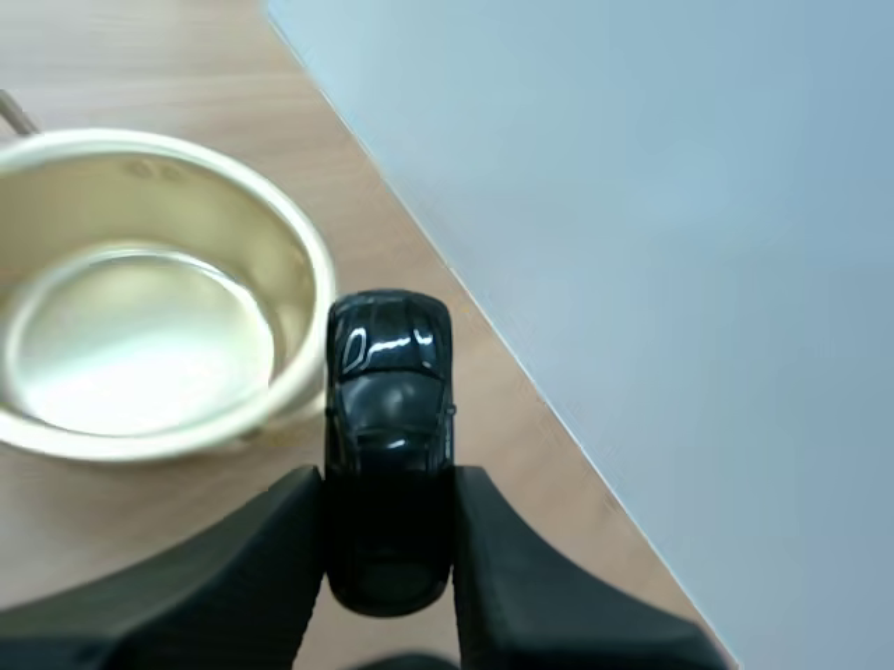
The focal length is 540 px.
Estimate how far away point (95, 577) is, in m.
0.23
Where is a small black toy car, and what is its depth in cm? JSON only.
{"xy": [389, 447], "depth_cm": 10.4}
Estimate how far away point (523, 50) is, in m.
0.30
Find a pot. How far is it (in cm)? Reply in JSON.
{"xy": [141, 286], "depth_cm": 28.8}
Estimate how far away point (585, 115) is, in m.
0.28
